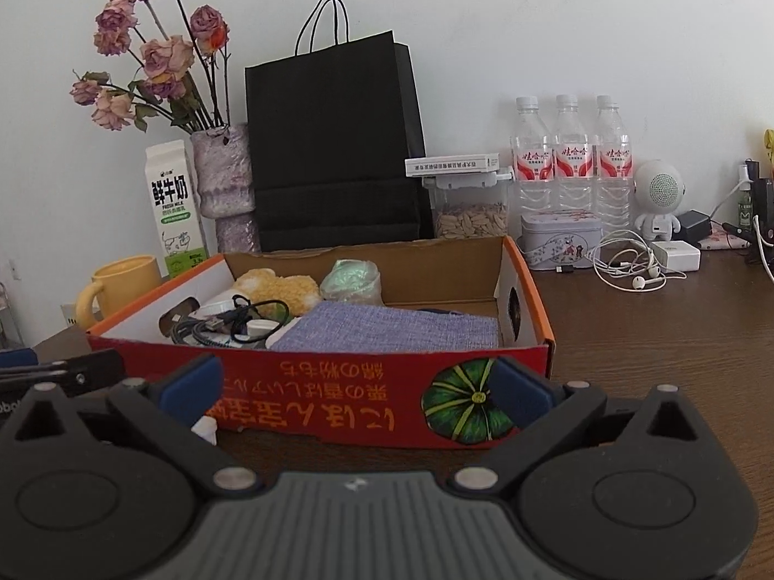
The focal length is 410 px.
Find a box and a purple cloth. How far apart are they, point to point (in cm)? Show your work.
Box: at (554, 237), depth ≈ 47.2 cm
Purple cloth: at (333, 326), depth ≈ 28.8 cm
Gap across the image ≈ 27.4 cm
Depth gap = 47.2 - 28.8 = 18.4 cm
Straight-line distance = sqrt(gap across the image^2 + depth gap^2) = sqrt(27.4^2 + 18.4^2) = 33.0 cm
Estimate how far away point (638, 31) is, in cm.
45.2
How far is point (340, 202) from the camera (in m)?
0.582
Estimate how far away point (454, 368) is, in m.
0.200
